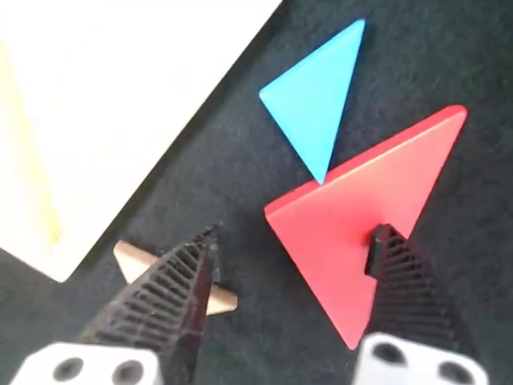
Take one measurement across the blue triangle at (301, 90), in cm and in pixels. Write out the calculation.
Physical size ≈ 2.3 cm
Edge pixels: (270, 82), (345, 102)
Size in the image = √((345 − 270)² + (102 − 82)²) = 78 px
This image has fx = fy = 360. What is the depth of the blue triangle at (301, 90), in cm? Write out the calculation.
Distance from the camera = focal length × physical size / size in the image = 360 × 2.3 / 78 = 10.6 cm
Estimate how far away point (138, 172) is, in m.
0.12
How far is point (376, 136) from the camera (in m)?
0.12
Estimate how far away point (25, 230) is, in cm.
12.5
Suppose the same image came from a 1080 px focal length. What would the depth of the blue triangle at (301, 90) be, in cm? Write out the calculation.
Distance from the camera = focal length × physical size / size in the image = 1080 × 2.3 / 78 = 31.8 cm
